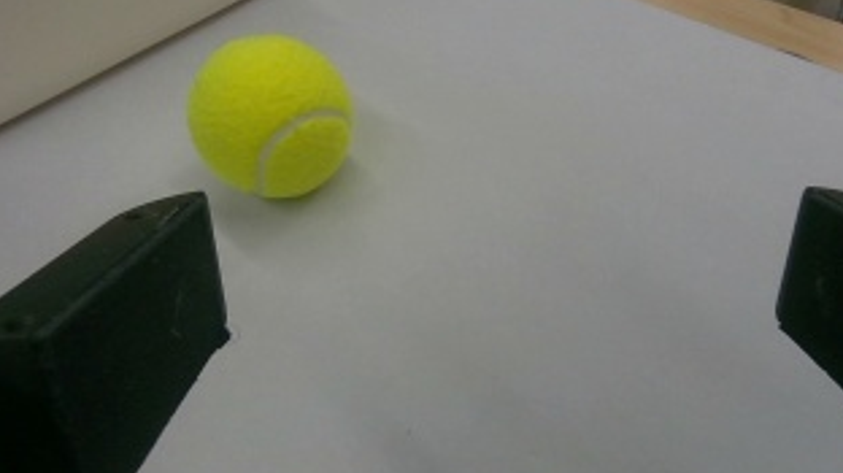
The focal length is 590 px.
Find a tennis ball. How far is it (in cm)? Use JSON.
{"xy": [271, 101], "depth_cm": 21.7}
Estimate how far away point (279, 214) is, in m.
0.256
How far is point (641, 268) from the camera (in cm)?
24.0
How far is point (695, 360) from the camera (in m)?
0.212
